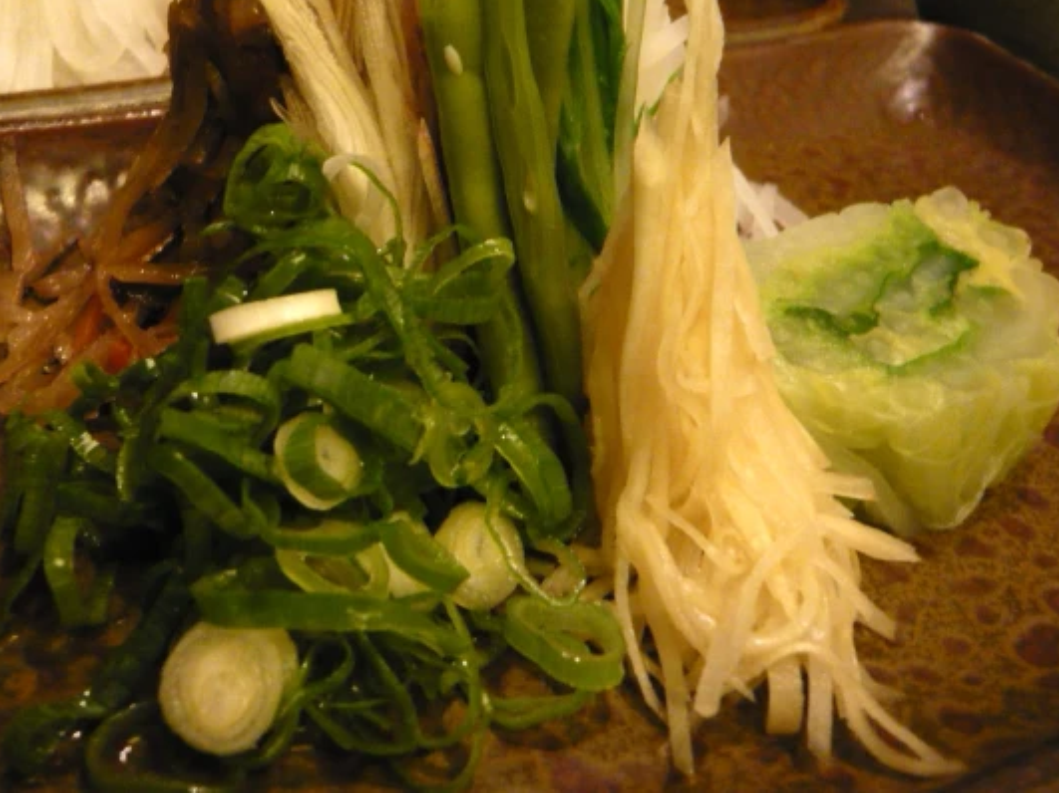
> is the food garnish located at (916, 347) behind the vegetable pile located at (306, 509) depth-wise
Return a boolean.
True
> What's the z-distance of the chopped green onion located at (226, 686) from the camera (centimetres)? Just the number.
15.5
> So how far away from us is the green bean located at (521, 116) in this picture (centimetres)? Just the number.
17.4
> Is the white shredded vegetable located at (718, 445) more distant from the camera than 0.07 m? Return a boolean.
True
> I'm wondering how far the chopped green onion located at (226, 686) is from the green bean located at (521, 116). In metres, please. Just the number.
0.069
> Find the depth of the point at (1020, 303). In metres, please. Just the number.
0.205
